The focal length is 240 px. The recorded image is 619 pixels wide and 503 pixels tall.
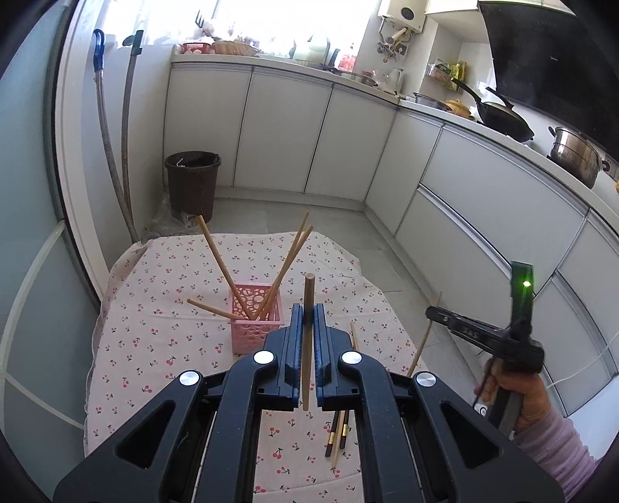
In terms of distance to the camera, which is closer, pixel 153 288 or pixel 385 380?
pixel 385 380

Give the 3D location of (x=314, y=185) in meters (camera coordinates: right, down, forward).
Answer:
(0.028, -0.388, 1.337)

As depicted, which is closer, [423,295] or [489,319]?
[489,319]

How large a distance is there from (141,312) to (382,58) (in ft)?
6.670

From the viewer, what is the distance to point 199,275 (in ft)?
1.513

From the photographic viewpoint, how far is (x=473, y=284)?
725 millimetres

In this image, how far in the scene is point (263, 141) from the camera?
3.608 feet

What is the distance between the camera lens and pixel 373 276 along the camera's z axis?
104.7 cm

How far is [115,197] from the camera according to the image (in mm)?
559

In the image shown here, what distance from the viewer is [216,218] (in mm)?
1114

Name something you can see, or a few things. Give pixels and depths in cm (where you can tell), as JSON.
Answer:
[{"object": "wooden chopstick", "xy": [308, 348]}, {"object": "brown bin", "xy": [192, 182], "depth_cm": 86.2}, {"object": "pink perforated basket", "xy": [253, 329], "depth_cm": 32.0}, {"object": "cherry-print tablecloth", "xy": [155, 333], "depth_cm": 33.5}]

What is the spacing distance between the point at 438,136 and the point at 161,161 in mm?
1330

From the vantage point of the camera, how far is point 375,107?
42.90 inches

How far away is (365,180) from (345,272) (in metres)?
0.978

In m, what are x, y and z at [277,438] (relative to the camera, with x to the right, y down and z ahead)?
(-0.045, 0.264, 0.261)

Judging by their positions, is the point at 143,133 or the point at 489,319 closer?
the point at 489,319

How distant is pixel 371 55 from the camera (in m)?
1.284

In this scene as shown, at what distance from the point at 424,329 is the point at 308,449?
0.753m
